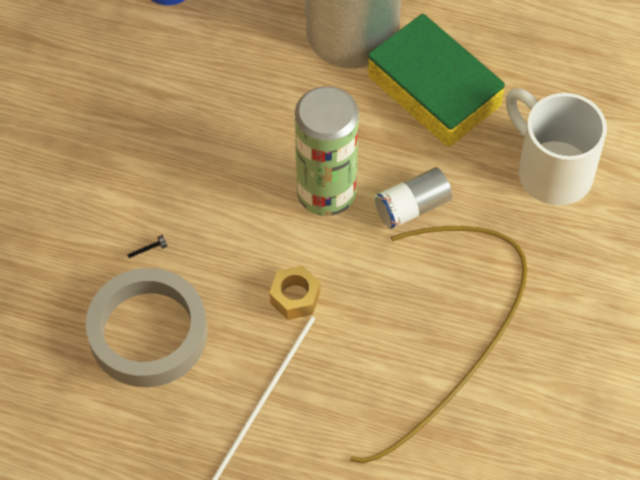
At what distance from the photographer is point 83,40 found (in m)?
1.584

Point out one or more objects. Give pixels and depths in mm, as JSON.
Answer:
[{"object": "battery", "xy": [413, 197], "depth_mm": 1464}, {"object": "can", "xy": [326, 150], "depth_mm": 1390}]

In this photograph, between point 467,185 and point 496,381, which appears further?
point 467,185

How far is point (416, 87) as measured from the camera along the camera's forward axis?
1514 millimetres

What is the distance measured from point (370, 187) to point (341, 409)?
21.6 centimetres

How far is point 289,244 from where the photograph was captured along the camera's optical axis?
4.849ft

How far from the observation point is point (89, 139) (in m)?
1.531

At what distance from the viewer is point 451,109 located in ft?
4.931

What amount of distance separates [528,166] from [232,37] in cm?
31.4

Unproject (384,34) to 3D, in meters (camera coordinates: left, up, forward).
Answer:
(-0.059, 0.188, 1.538)

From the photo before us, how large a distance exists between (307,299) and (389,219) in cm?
10.5

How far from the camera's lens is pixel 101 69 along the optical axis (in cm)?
156.8

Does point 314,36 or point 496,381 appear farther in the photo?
point 314,36

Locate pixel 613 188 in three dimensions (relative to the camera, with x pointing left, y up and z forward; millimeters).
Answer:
(-262, 46, 1505)

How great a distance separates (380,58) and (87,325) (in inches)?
14.31

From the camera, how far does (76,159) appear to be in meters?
1.521

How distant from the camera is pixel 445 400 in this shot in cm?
140.1
